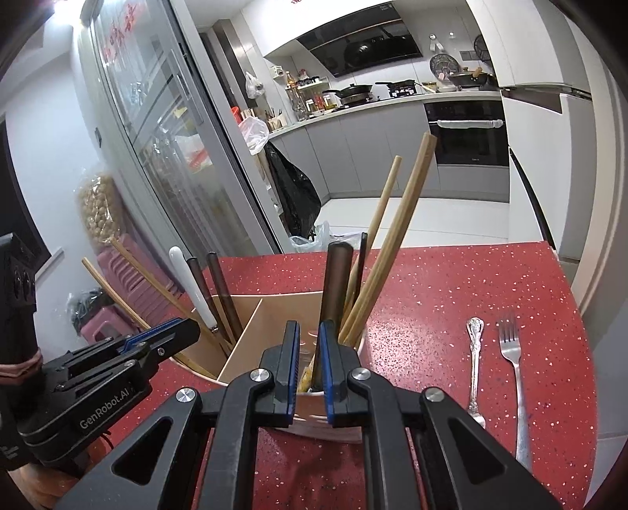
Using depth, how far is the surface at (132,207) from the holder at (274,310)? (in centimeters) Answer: 148.2 centimetres
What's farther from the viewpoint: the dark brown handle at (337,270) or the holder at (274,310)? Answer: the holder
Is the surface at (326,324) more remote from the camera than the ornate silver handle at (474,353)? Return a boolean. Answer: false
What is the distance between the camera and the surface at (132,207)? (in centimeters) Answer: 116.1 centimetres
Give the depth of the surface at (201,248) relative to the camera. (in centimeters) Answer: 106.3 centimetres
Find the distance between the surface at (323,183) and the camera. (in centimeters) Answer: 211.1 centimetres
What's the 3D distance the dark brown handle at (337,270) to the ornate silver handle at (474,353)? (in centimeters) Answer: 19.6 centimetres
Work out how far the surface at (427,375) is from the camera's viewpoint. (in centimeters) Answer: 20.5 centimetres
